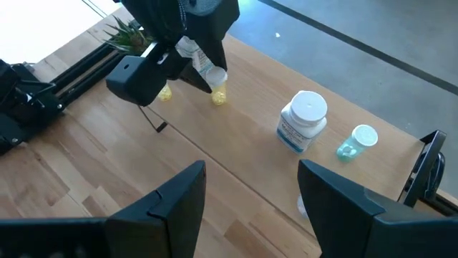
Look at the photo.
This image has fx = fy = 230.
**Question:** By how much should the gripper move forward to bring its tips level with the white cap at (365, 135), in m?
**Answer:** ~0.145 metres

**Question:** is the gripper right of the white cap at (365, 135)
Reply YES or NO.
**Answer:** NO

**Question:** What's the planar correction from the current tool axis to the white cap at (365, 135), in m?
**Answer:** right 0.137 metres, down 0.040 metres

